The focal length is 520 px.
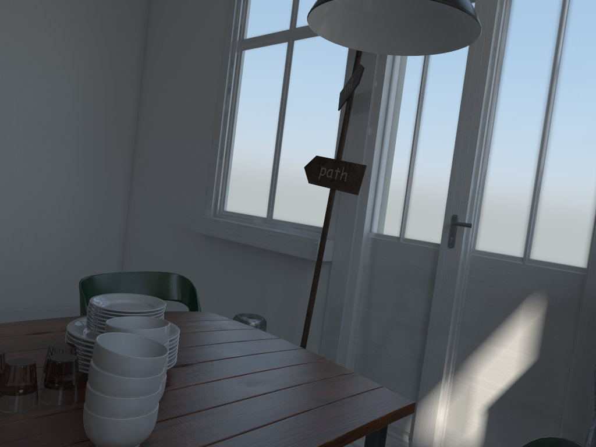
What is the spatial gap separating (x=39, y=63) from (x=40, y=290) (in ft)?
6.79

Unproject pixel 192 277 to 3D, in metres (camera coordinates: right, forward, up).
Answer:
(-0.90, 4.43, -0.38)

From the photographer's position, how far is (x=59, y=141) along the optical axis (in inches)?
189

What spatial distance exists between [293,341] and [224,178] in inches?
59.3

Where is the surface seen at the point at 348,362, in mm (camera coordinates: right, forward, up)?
(312, 3196, -805)

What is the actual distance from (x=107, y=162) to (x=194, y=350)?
13.0 ft

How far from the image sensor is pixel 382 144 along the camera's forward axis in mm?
3134

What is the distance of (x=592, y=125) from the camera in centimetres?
231

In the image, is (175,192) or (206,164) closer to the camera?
(206,164)

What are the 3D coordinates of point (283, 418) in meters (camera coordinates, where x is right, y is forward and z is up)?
(-0.04, 1.25, -0.45)

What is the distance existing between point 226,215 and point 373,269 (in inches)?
60.7

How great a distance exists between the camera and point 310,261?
344 cm

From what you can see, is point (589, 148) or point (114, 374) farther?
point (589, 148)

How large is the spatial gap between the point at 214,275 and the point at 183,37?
2227mm

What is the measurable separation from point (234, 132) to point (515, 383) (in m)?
2.79

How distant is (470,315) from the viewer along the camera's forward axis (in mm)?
2661

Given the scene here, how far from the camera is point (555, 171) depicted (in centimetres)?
241

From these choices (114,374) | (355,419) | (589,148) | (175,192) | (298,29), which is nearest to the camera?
(114,374)

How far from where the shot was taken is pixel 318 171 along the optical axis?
312 centimetres

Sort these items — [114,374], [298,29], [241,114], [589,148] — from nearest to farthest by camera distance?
[114,374], [589,148], [298,29], [241,114]

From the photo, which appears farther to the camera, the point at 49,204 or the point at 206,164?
the point at 49,204

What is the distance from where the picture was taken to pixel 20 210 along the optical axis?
4.66 meters

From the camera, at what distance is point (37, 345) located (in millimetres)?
1540
